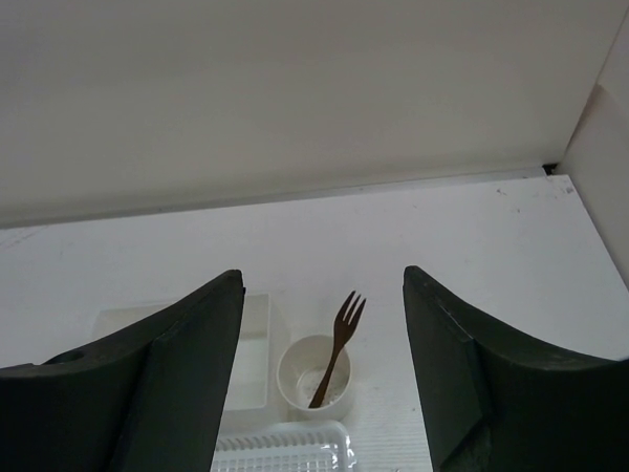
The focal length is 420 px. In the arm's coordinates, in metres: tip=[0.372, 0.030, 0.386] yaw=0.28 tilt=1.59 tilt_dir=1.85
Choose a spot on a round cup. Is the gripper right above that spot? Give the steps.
Round cup: pixel (313, 380)
Spot straight below the gripper: below the picture
Gap right in the picture ≈ -0.065 m
Gap up in the picture ≈ 0.095 m
Picture right, in the arm's axes = (cos(yaw), sin(yaw)) = (cos(0.28), sin(0.28)) = (0.961, 0.276)
Picture up, in the arm's axes = (-sin(yaw), cos(yaw)) = (-0.276, 0.961)
Move = gap right × picture right + gap up × picture up = -0.065 × (0.961, 0.276) + 0.095 × (-0.276, 0.961) = (-0.089, 0.073) m
New position = tip + move = (0.372, 0.030) + (-0.089, 0.073) = (0.283, 0.103) m
Length of the move = √((-0.089)² + 0.073²) = 0.115 m
Lined up (within 0.02 m)? 0.115 ≥ 0.02, so no
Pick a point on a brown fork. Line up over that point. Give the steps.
Brown fork: pixel (338, 344)
Spot straight below the gripper: below the picture
Gap right in the picture ≈ -0.027 m
Gap up in the picture ≈ 0.099 m
Picture right, in the arm's axes = (cos(yaw), sin(yaw)) = (cos(0.28), sin(0.28)) = (0.961, 0.276)
Picture up, in the arm's axes = (-sin(yaw), cos(yaw)) = (-0.276, 0.961)
Move = gap right × picture right + gap up × picture up = -0.027 × (0.961, 0.276) + 0.099 × (-0.276, 0.961) = (-0.053, 0.088) m
New position = tip + move = (0.372, 0.030) + (-0.053, 0.088) = (0.319, 0.118) m
Length of the move = √((-0.053)² + 0.088²) = 0.103 m
Lined up before the move (within 0.02 m)? 0.103 ≥ 0.02, so no
